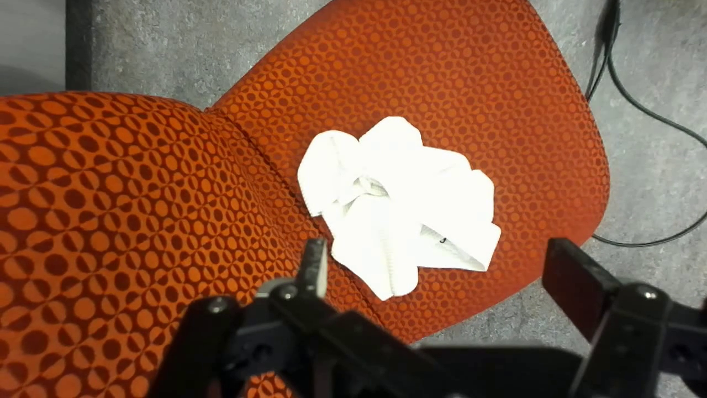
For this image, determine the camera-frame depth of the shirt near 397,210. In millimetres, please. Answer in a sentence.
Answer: The shirt near 397,210 sits 552 mm from the camera.
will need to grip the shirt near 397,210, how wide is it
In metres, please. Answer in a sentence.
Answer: To fit around the shirt near 397,210, the fingers should spread 0.244 m.
